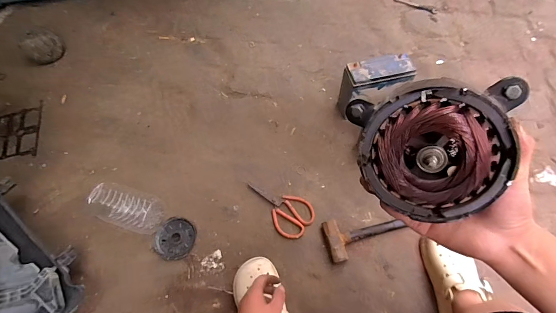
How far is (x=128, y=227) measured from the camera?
0.800m

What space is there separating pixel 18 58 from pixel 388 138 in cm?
138.1

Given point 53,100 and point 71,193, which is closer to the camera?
point 71,193

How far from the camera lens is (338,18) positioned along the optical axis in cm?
114.5

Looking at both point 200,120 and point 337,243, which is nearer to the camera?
point 337,243

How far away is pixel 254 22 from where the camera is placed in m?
1.144

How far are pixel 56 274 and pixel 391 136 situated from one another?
2.546 feet

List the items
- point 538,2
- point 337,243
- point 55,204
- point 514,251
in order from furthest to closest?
point 538,2, point 55,204, point 337,243, point 514,251

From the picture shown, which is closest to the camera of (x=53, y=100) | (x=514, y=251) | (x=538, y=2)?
(x=514, y=251)

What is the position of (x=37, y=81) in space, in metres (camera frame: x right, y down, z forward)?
(-0.819, -0.255, 1.059)

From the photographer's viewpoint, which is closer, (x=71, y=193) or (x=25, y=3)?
(x=71, y=193)

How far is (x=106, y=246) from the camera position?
0.801 m

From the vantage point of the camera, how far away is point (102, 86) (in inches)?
41.11

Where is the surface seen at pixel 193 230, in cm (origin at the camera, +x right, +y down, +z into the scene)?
(-22.1, 19.5, 81.5)

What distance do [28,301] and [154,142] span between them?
479 mm

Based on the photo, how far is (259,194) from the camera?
0.857m

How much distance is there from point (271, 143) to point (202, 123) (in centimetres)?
22.8

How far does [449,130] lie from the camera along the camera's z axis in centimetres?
23.3

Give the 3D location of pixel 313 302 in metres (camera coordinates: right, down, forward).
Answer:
(0.085, 0.343, 0.733)

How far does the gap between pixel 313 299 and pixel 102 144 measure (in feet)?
2.471

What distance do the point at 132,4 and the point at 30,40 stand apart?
39.1cm

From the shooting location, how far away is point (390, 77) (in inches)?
32.94

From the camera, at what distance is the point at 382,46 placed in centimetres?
108.9
